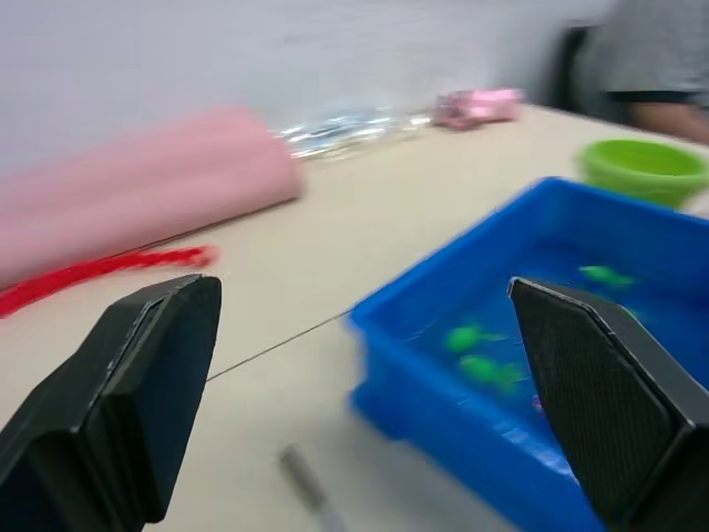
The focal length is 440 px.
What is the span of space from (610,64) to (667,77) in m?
0.107

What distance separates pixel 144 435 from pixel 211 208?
0.465m

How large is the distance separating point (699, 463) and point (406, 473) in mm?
212

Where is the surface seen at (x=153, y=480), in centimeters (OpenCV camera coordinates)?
(-2.9, 3.2, 6.4)

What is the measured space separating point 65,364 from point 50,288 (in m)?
0.429

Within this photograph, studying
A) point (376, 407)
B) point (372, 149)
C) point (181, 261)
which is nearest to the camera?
point (376, 407)

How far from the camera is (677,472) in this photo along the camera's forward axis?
57 millimetres

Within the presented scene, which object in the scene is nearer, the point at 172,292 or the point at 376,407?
the point at 172,292

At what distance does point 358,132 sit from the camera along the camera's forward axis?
2.252 feet

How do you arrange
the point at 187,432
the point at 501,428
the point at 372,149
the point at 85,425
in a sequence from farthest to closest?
the point at 372,149 > the point at 501,428 > the point at 187,432 > the point at 85,425

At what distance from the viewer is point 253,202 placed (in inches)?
20.48

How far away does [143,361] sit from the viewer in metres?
0.062

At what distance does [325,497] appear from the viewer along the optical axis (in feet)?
0.781

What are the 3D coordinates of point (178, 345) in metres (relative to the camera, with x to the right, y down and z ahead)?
(-0.029, 0.013, 0.073)

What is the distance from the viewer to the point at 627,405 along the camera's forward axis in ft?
0.207

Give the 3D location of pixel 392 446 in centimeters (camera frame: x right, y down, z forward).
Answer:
(2.6, 10.7, 25.9)

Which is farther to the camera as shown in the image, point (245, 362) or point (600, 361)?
point (245, 362)

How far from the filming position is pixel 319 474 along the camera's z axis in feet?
0.814

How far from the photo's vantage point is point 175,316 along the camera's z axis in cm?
7.2

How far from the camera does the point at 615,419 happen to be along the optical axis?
0.215 feet

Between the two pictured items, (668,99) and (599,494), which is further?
(668,99)

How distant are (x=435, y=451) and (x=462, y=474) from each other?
0.059ft
